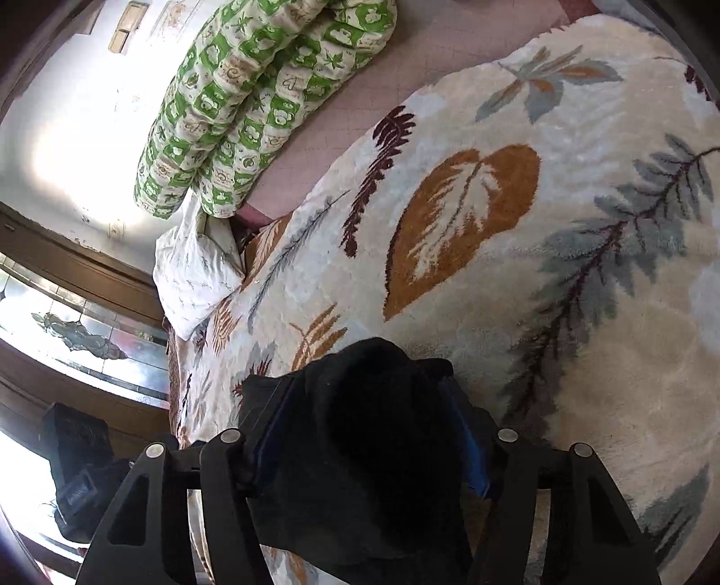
Pick the farther one: point (x=444, y=286) or the white pillow located at (x=198, y=270). Reply in plain English.
=> The farther one is the white pillow located at (x=198, y=270).
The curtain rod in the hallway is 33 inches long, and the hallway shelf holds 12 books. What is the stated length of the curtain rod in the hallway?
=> The curtain rod in the hallway is stated to be 33 inches long.
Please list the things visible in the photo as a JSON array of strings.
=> ["black gripper", "dark fabric", "leaf-patterned blanket", "rolled green and white patterned bedding", "white pillow-like object", "window with a brown frame", "white wall"]
How far back from the lens is the point located at (x=374, y=450) in inches? Reply in plain English.
=> 4.2 in from the camera.
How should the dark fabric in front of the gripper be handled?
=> It should be grasped gently but firmly and lifted slowly so that it does not snag or drag the bedding beneath it.
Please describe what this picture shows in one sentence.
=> The picture shows a dark piece of fabric between the jaws of a black gripper above a cream blanket with a leaf pattern, with a rolled green and white patterned bedding item and a white pillow-like object nearby.
